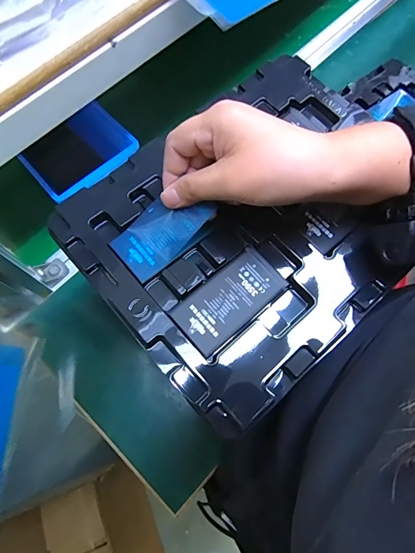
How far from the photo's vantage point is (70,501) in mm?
1016

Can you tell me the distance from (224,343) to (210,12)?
291mm

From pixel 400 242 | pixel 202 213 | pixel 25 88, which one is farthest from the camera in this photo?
pixel 25 88

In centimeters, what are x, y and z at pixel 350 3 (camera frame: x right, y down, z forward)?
(26.7, -50.8, 65.9)

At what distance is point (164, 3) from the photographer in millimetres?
329

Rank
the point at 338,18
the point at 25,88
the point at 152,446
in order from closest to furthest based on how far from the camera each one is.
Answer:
the point at 25,88
the point at 152,446
the point at 338,18

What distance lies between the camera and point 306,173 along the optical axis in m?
0.219

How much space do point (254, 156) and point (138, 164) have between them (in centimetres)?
12.0

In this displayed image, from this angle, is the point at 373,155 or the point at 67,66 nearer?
the point at 373,155

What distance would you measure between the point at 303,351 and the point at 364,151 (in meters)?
0.139

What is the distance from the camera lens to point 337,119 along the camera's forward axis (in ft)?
1.046

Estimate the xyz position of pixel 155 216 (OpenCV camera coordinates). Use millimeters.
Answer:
(-42, -49, 288)

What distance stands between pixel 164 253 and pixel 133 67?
0.720 ft

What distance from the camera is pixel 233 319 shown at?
0.855 ft

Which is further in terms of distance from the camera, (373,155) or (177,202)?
(177,202)

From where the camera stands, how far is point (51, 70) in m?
0.301

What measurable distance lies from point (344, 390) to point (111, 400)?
316mm

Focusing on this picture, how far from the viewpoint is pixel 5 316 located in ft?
1.498

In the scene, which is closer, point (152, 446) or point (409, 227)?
point (409, 227)

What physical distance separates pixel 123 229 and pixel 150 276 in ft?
0.158

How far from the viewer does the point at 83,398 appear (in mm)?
435

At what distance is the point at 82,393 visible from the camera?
0.438 m

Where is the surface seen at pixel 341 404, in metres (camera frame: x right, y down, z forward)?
(0.081, 0.077, 0.213)
